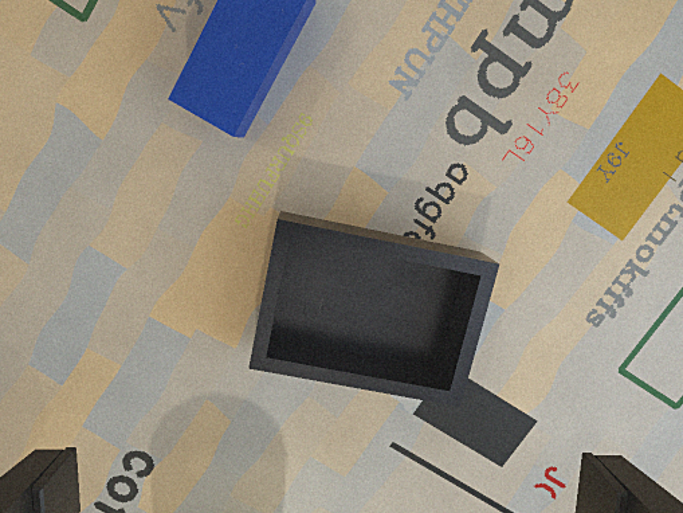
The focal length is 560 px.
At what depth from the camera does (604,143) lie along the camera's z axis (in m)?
0.301

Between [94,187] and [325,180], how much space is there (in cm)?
12.1

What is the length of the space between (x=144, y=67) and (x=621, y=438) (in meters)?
0.341

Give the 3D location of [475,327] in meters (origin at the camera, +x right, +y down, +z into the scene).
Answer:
(0.068, 0.035, 0.284)

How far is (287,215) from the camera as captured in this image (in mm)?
287

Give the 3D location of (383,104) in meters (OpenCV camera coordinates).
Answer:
(0.021, -0.079, 0.290)

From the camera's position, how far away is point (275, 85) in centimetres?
28.6

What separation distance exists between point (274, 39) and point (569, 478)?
0.984 feet

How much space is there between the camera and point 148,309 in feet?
1.002

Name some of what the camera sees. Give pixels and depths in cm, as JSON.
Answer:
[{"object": "tray", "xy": [372, 309], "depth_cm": 30.9}, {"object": "block", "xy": [246, 40], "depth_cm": 24.2}]

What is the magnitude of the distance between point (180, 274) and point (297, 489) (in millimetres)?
146

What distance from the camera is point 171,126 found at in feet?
0.941

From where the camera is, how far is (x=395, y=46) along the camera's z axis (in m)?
0.285

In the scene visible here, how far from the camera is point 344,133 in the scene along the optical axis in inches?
11.51

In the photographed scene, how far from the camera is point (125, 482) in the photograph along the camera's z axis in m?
0.326
